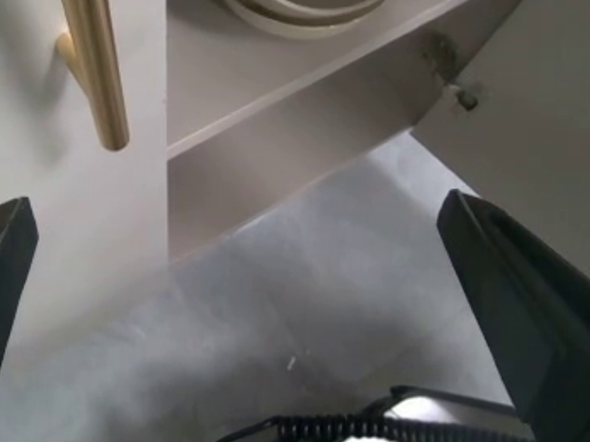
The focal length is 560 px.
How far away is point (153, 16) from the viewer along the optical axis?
0.20 meters

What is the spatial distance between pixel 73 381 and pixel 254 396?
0.770ft

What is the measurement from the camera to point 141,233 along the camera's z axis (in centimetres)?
41.7

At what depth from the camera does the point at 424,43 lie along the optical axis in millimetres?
673

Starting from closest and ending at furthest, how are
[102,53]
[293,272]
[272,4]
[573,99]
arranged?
[102,53], [272,4], [573,99], [293,272]

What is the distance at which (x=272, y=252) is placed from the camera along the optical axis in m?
0.78

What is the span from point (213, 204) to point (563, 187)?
15.04 inches

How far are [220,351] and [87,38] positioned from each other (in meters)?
0.63

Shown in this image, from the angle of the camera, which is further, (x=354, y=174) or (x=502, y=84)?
(x=354, y=174)

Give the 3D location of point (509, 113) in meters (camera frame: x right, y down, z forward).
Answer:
(0.224, -0.114, 0.642)

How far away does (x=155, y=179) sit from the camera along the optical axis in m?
0.34

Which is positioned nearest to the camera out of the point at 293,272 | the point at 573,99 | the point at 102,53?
the point at 102,53

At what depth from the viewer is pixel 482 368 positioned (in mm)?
806

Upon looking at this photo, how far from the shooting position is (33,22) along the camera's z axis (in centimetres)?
16.2

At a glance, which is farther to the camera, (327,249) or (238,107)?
(327,249)

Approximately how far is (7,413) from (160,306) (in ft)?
0.77

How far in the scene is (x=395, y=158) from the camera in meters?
0.85

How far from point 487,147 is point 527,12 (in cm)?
16.8

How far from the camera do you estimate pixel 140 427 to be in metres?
0.68

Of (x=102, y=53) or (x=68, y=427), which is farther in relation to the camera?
(x=68, y=427)

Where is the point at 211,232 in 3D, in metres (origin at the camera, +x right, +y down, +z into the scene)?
(-0.100, 0.013, 0.658)

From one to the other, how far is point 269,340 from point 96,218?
45.6 cm

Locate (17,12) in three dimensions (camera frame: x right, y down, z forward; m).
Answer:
(-0.082, -0.062, 0.155)
